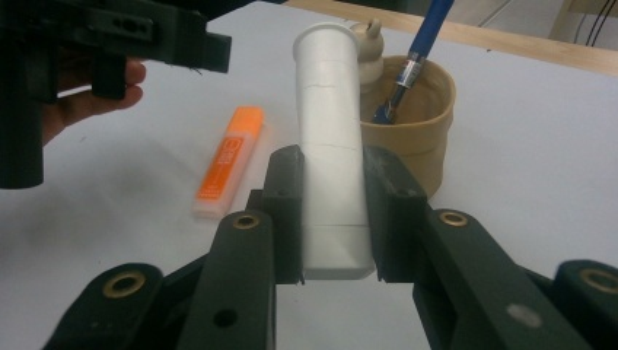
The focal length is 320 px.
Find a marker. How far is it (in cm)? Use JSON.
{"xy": [214, 193], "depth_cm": 22.5}
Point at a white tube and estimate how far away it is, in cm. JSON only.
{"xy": [337, 258], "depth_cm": 7.6}
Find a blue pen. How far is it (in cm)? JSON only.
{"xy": [423, 41], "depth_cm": 18.7}
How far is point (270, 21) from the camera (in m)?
0.491
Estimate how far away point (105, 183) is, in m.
0.268
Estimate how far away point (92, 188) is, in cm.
26.5
